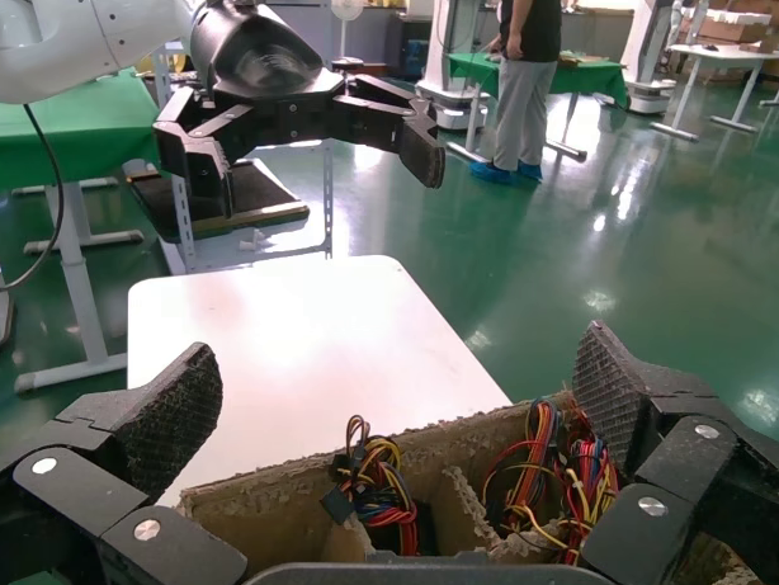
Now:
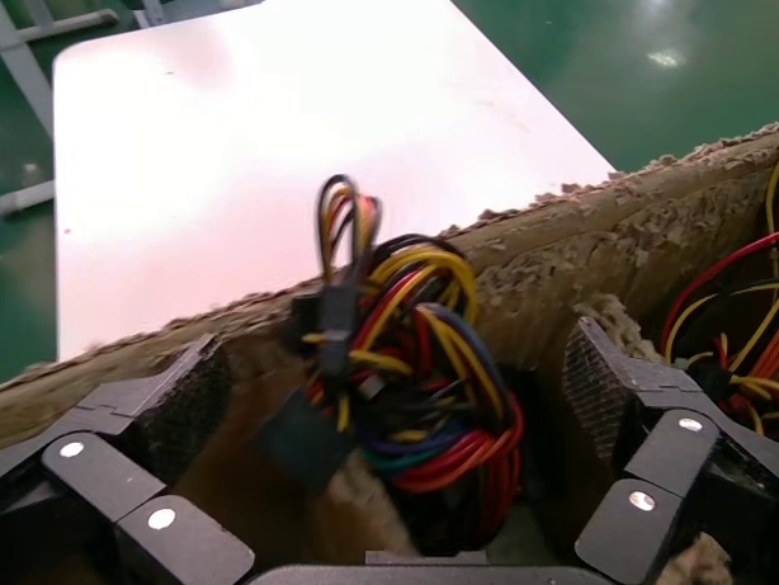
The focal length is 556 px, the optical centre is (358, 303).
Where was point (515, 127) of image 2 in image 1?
[448, 369]
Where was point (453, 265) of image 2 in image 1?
[392, 447]
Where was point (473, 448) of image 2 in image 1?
[394, 512]
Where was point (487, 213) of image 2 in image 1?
[407, 429]
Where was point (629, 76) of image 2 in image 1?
[552, 323]
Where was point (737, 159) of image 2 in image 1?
[508, 414]
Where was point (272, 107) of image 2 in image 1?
[283, 340]
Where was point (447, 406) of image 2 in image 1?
[387, 498]
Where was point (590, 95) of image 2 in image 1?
[521, 336]
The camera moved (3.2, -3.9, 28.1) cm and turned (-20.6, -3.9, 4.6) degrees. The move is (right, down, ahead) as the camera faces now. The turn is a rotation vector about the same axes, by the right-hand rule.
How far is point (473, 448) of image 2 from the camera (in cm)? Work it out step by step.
In image 1: (394, 512)
Lens distortion: small
With the camera's turn undone = (394, 512) rotated by (20.6, 3.9, -4.6) degrees = (437, 299)
Disparity in y = 299 - 448 = -149 px
Pixels from centre = 299 - 303 = -4 px
Depth = (focal length * move down - pixels from centre * move ahead) / disparity = (556 * (-3.9) - (-4) * 28.1) / (-149) = (-2168.4 - (-112.4)) / (-149) = -2056 / (-149) = 13.8 cm
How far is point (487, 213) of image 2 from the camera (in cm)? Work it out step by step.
In image 1: (407, 429)
Lens distortion: small
With the camera's turn undone = (407, 429) rotated by (20.6, 3.9, -4.6) degrees = (447, 221)
Disparity in x = 447 - 487 = -40 px
Pixels from centre = 447 - 358 = 89 px
Depth = (focal length * move right - pixels from centre * move ahead) / disparity = (556 * 3.2 - 89 * 28.1) / (-40) = (1779.2 - 2500.9) / (-40) = -721.7 / (-40) = 18.0 cm
